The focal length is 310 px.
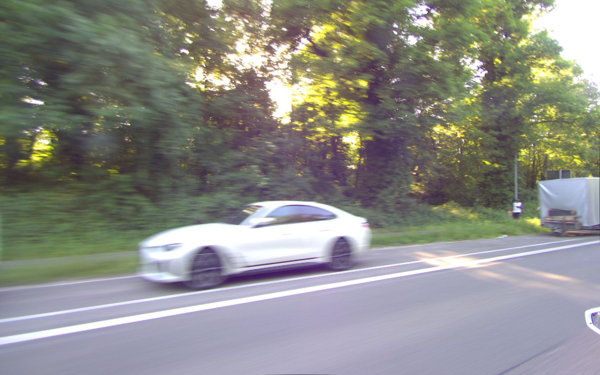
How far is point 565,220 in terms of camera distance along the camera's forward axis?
13316 millimetres

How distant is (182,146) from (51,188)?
4800mm

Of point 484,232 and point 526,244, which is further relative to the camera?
point 484,232

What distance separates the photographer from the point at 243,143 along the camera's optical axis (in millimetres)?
17558

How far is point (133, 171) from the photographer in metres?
11.1

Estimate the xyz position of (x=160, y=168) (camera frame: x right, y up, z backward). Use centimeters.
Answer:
(-576, 81, -1251)

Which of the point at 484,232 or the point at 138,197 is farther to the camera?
the point at 484,232

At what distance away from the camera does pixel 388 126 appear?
49.0ft

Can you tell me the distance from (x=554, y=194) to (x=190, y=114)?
16.6 meters

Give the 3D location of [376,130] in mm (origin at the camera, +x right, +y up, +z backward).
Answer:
(4350, 3319, -18033)

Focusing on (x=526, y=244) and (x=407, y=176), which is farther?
(x=407, y=176)

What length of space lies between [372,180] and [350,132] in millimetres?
3610

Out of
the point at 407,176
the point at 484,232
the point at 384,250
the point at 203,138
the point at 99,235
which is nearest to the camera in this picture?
the point at 384,250

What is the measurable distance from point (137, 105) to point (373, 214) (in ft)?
38.6

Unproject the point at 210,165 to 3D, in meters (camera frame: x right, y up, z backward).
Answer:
(-4.12, 1.06, -13.88)

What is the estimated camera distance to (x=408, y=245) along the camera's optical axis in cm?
977

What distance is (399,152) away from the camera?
1813cm

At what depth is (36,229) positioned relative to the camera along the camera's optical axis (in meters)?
9.23

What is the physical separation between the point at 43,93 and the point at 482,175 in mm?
26847

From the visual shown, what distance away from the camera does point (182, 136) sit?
39.0 feet

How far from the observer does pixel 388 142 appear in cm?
1770

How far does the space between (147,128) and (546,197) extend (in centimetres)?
1732

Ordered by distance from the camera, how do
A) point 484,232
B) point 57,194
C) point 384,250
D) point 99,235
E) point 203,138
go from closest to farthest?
point 384,250 → point 99,235 → point 57,194 → point 484,232 → point 203,138
